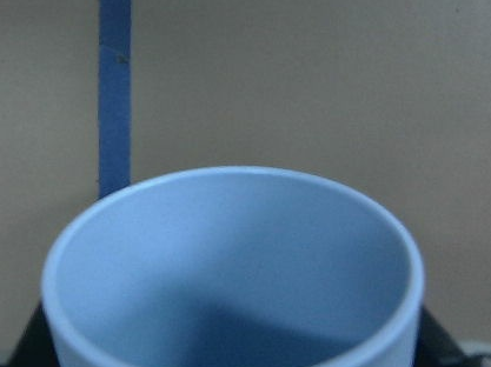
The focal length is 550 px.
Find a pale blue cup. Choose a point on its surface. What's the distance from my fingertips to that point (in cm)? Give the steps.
Where the fingertips would meet: at (222, 299), depth ≈ 16.0 cm
Pale blue cup: at (208, 274), depth ≈ 16.1 cm
Forward = object depth - fingertip depth = 16.1 - 16.0 = 0.1 cm
Right of the fingertips ≈ -0.4 cm
Down from the fingertips ≈ -0.7 cm
Distance = √(forward² + right² + down²) = √(0.1² + (-0.4)² + (-0.7)²) = 0.8 cm
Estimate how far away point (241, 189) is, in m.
0.17
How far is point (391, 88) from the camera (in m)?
0.18
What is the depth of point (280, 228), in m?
0.16
